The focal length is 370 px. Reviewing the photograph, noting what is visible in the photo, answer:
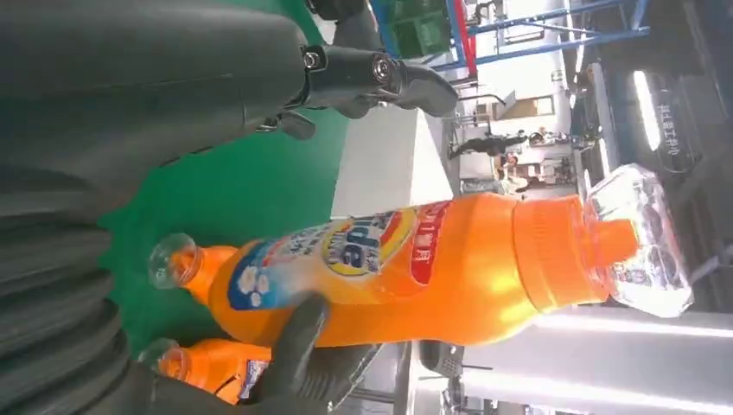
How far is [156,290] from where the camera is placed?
1.332ft

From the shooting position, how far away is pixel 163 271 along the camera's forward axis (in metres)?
0.376

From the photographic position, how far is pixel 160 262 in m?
0.378

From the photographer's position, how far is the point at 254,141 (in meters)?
0.579

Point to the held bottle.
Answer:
(416, 269)

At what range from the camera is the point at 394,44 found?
8.311ft

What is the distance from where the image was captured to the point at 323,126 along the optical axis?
77.7 centimetres

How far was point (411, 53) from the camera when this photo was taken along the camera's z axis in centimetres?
257.1
